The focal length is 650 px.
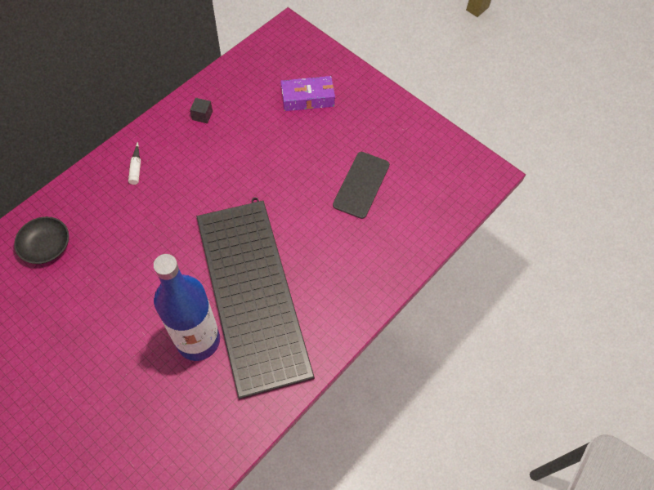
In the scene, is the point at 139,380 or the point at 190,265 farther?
the point at 190,265

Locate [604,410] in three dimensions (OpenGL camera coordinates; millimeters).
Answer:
(792, -472, -1868)

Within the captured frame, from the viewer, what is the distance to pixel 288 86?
1.351 meters

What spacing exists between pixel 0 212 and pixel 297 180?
84.8 centimetres

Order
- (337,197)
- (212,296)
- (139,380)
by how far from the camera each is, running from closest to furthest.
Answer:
(139,380), (212,296), (337,197)

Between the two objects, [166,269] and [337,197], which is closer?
[166,269]

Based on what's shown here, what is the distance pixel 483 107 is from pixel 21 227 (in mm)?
1685

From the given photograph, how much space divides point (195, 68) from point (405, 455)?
123.9 centimetres

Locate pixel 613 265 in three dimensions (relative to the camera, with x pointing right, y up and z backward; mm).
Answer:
(912, -64, -2083)

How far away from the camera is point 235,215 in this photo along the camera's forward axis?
122.6cm

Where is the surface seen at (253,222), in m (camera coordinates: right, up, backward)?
(-0.138, 0.042, -1.221)

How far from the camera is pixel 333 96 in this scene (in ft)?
4.408

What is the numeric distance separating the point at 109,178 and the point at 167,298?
0.457m

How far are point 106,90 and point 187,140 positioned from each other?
0.476m

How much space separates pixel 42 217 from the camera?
1203 millimetres

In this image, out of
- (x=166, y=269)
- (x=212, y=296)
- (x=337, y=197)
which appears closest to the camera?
(x=166, y=269)

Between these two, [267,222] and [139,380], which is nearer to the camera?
[139,380]

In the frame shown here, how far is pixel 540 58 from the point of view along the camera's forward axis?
247.9cm

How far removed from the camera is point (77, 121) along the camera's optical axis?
1652 mm

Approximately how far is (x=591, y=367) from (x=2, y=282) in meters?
1.581

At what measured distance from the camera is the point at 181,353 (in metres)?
1.095

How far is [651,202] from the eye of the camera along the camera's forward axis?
2197 mm

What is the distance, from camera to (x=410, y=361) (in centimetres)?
191.7
